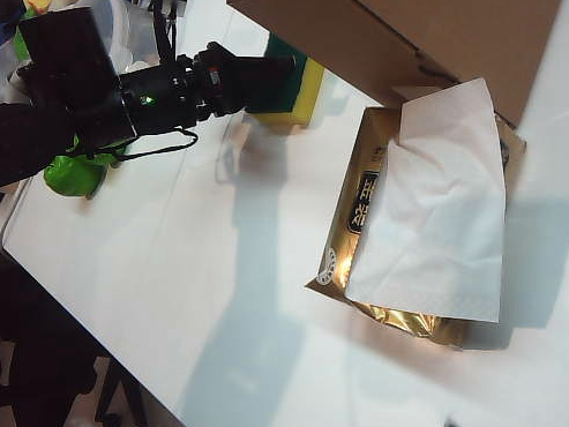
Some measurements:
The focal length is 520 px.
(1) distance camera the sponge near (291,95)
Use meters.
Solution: The camera is 0.485 m from the sponge near (291,95).
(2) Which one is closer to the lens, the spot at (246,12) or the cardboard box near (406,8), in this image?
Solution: The cardboard box near (406,8) is closer to the camera.
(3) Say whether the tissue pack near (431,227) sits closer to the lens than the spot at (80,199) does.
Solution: yes
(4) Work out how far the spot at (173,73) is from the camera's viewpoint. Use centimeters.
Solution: It's roughly 46.9 cm from the lens.
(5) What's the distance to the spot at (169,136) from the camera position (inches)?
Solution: 28.5 in or so.
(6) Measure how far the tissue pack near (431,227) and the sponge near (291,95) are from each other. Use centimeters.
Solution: It comes to 24.2 cm.
